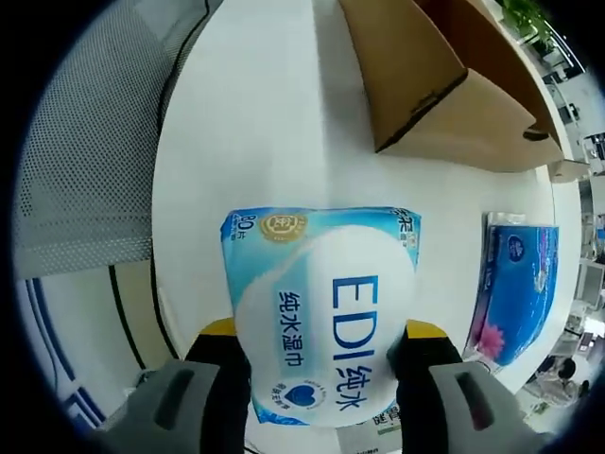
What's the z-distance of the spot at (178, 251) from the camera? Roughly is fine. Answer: roughly 12 centimetres
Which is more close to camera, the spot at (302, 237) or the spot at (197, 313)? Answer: the spot at (302, 237)
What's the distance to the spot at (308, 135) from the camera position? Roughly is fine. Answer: roughly 12 centimetres
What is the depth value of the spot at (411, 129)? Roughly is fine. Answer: roughly 8 centimetres
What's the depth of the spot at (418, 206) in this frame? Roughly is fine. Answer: roughly 13 centimetres
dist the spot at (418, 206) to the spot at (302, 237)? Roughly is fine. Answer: roughly 10 centimetres
